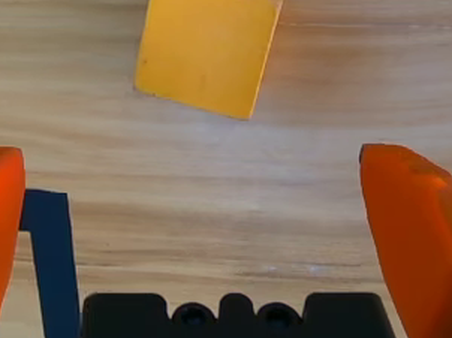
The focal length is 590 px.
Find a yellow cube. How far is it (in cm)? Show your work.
Location: (210, 24)
Edges: (146, 25), (267, 57)
Apparent size = √((267 − 146)² + (57 − 25)²) = 125 px
Actual size ≈ 3.9 cm
Depth = focal length × actual size / apparent size = 590 × 3.9 / 125 = 18.4 cm
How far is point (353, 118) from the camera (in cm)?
21.8
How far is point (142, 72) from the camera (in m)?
0.188
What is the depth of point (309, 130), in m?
0.223
